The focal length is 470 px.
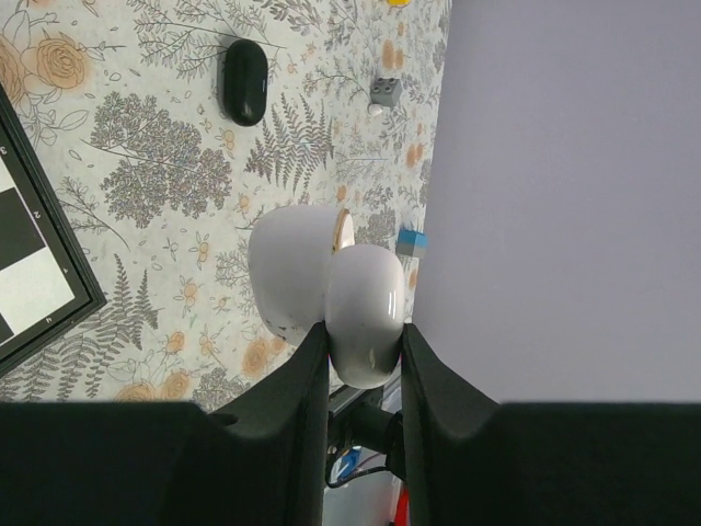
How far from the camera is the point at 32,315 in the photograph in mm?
265

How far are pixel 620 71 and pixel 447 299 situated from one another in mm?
512

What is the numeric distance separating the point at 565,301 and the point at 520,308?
83mm

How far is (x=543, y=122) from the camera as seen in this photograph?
82.8cm

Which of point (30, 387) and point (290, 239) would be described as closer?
point (290, 239)

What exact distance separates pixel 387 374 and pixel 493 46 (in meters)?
0.87

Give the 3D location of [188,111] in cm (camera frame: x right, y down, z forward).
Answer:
(-12.1, -11.4, 36.1)

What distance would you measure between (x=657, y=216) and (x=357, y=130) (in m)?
0.54

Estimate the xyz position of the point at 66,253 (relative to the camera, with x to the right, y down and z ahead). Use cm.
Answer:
(-16.2, -0.5, 27.6)

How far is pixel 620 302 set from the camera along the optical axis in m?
0.81

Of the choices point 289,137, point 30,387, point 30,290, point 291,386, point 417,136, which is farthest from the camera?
point 417,136

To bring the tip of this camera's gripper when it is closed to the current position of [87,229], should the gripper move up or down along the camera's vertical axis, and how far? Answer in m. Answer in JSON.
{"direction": "up", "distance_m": 0.041}

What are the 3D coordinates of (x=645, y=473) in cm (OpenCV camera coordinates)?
(2.0, 1.4, 3.0)

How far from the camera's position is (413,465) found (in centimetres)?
9.9

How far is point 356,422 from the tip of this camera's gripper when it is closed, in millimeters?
611

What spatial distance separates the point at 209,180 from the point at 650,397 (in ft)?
2.75

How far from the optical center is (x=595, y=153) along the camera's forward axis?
2.609 ft

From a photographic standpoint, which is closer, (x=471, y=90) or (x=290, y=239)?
(x=290, y=239)

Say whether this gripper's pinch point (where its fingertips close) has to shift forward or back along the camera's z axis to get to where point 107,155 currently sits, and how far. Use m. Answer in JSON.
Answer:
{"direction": "forward", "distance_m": 0.161}

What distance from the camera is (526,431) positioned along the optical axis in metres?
0.04

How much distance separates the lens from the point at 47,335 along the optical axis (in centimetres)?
27.5

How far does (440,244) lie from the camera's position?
955mm

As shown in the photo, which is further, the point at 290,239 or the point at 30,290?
the point at 30,290

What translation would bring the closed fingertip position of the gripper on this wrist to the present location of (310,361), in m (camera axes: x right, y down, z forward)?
(-0.015, 0.002, -0.040)

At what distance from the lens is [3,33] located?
249mm

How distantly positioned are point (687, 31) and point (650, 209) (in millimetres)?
282

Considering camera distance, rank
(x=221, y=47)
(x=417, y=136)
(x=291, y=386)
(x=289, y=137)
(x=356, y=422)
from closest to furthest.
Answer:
(x=291, y=386)
(x=221, y=47)
(x=289, y=137)
(x=356, y=422)
(x=417, y=136)
